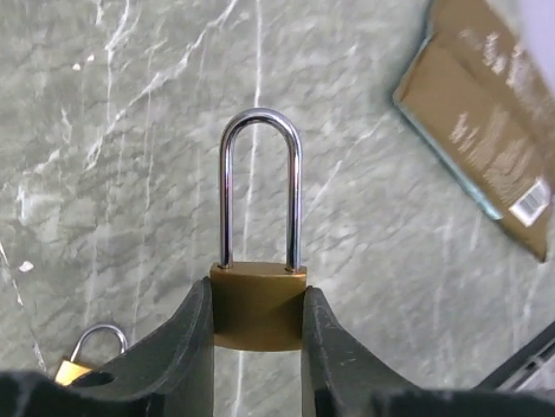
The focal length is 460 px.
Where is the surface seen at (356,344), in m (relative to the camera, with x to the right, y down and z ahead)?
(0.016, 0.028, 0.094)

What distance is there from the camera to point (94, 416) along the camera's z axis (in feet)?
0.143

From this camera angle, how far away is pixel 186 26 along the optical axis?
0.326 meters

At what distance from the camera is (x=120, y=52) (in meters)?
0.300

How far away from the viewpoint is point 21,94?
267 mm

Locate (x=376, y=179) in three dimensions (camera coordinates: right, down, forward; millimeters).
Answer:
(89, -25, 415)

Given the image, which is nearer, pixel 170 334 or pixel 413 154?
pixel 170 334

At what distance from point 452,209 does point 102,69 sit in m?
0.349

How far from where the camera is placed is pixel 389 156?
16.79 inches

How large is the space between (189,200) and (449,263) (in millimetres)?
281

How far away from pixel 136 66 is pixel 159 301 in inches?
5.97

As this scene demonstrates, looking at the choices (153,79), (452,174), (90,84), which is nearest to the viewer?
(90,84)

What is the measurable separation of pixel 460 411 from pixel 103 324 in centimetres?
27.9

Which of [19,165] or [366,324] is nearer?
[19,165]

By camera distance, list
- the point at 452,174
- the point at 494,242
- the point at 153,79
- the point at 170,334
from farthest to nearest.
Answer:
the point at 494,242
the point at 452,174
the point at 153,79
the point at 170,334

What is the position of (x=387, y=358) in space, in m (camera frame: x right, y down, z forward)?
(0.099, 0.134, 0.405)

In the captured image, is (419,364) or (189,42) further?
(419,364)

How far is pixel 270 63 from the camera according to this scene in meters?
0.362

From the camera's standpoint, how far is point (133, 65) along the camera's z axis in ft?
0.995

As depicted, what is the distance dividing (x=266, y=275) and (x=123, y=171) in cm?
18.8

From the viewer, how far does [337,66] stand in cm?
40.0

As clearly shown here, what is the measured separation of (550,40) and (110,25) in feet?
1.799

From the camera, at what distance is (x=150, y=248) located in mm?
299
